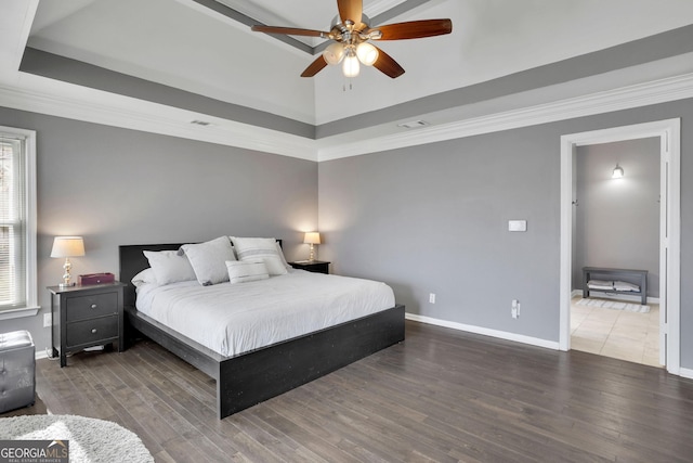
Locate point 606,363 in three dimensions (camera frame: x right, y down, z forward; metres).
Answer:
(2.42, 1.23, 3.33)

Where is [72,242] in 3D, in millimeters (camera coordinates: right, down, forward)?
(-2533, 100, 3309)

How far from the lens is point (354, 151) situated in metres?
5.39

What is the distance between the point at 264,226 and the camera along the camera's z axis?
5.22m

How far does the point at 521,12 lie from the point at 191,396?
4.06 metres

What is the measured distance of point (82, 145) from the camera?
142 inches

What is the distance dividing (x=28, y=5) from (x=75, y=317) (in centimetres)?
250

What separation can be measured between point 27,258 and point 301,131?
327 centimetres

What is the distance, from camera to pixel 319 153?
5.88m

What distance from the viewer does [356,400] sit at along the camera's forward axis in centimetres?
264

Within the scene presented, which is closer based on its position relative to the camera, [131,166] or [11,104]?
[11,104]

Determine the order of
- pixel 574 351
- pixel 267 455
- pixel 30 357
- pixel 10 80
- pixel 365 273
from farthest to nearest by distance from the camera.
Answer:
pixel 365 273, pixel 574 351, pixel 10 80, pixel 30 357, pixel 267 455

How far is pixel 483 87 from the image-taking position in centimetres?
347

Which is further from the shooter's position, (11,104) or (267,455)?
(11,104)

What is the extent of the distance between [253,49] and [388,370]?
368 cm

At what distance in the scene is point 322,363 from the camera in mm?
3018

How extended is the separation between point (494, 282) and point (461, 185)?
1.20 meters

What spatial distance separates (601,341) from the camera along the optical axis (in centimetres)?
398

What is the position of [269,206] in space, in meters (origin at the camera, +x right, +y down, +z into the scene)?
(-1.14, -0.37, 5.28)

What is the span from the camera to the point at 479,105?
364 cm

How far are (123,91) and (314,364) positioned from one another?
302 centimetres

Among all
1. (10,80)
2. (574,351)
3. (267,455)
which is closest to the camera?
(267,455)

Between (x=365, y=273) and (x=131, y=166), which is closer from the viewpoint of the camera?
(x=131, y=166)
